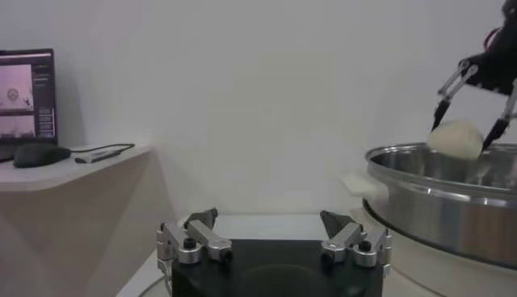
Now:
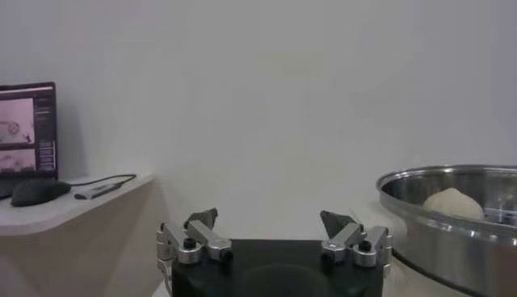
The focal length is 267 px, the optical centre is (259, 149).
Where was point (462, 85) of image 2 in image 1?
[457, 67]
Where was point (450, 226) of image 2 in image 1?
[429, 189]
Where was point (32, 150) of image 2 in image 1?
[32, 117]
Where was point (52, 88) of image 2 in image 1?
[51, 55]
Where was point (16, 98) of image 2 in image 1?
[14, 63]
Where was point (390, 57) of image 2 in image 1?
[389, 36]
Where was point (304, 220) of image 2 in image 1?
[297, 194]
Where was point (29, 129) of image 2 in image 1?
[28, 95]
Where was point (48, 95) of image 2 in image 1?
[46, 62]
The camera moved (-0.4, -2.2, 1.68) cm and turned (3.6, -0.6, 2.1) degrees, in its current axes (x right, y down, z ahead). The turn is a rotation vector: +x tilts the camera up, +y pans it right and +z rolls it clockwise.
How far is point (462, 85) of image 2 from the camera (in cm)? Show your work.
Same point in image 1: (457, 67)
Lens distortion: small
With the camera's turn undone = (457, 67) rotated by (-3.6, 0.6, -2.1) degrees = (455, 77)
Parallax in y = 77 - 85 = -8 px, too small to triangulate
Depth by eye ≈ 61.8 cm
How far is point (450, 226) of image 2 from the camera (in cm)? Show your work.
Same point in image 1: (429, 189)
Lens distortion: small
With the camera's turn undone = (429, 189) rotated by (-3.6, 0.6, -2.1) degrees = (437, 200)
Parallax in y = 200 - 226 = -26 px
Pixels from centre = 200 - 149 = 51 px
Depth = (focal length × move down - pixels from centre × move ahead) / parallax = (267 × (-2.2) - 51 × 1.68) / (-26) = (-587.4 - 85.68) / (-26) = -673.08 / (-26) = 25.9 cm
